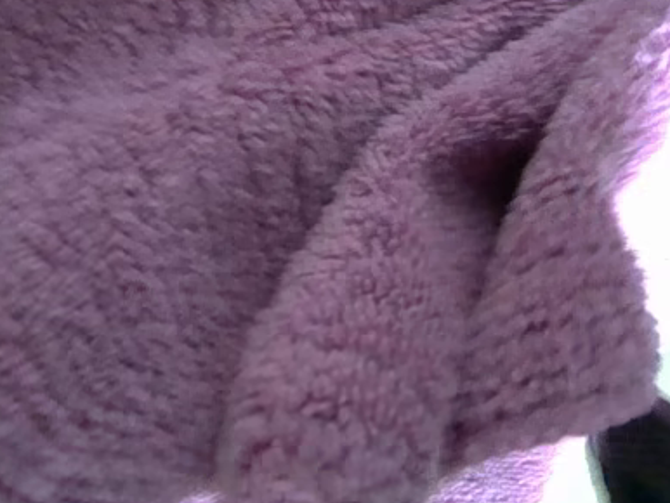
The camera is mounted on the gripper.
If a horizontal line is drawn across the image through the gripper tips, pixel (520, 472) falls below it.
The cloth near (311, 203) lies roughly 1.4 inches from the fingertips.
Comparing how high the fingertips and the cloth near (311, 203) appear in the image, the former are lower.
